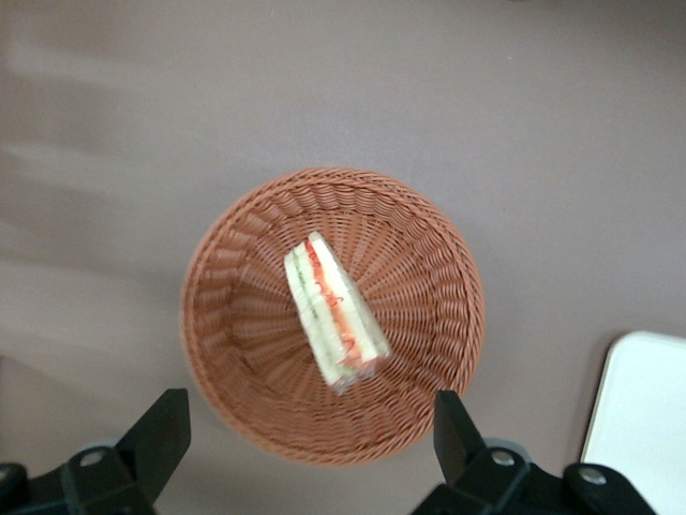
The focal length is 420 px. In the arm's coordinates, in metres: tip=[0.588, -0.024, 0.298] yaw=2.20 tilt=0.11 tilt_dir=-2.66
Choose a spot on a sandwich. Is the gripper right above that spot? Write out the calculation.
Sandwich: pixel (333, 311)
Going straight down, the gripper lands at: (327, 311)
Error right in the picture ≈ 0.006 m
Error up in the picture ≈ 0.000 m
Picture right, in the arm's axes = (cos(yaw), sin(yaw)) = (cos(2.20), sin(2.20)) = (-0.589, 0.808)
Picture up, in the arm's axes = (-sin(yaw), cos(yaw)) = (-0.808, -0.589)
Move = error right * picture right + error up * picture up = 0.006 * (-0.589, 0.808) + 0.000 * (-0.808, -0.589) = (-0.004, 0.005) m
Goal = tip + move = (0.588, -0.024) + (-0.004, 0.005) = (0.584, -0.019) m
Distance to move = sqrt((-0.004)^2 + 0.005^2) = 0.006 m
Lined up (within 0.02 m)? 0.006 < 0.02, so yes
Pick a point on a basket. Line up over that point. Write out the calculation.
Basket: pixel (230, 355)
Going straight down, the gripper lands at: (327, 311)
Error right in the picture ≈ -0.104 m
Error up in the picture ≈ -0.060 m
Picture right, in the arm's axes = (cos(yaw), sin(yaw)) = (cos(2.20), sin(2.20)) = (-0.589, 0.808)
Picture up, in the arm's axes = (-sin(yaw), cos(yaw)) = (-0.808, -0.589)
Move = error right * picture right + error up * picture up = -0.104 * (-0.589, 0.808) + (-0.060) * (-0.808, -0.589) = (0.110, -0.049) m
Goal = tip + move = (0.588, -0.024) + (0.110, -0.049) = (0.698, -0.073) m
Distance to move = sqrt(0.110^2 + (-0.049)^2) = 0.120 m
Already lined up (within 0.02 m)? 0.120 >= 0.02, so no
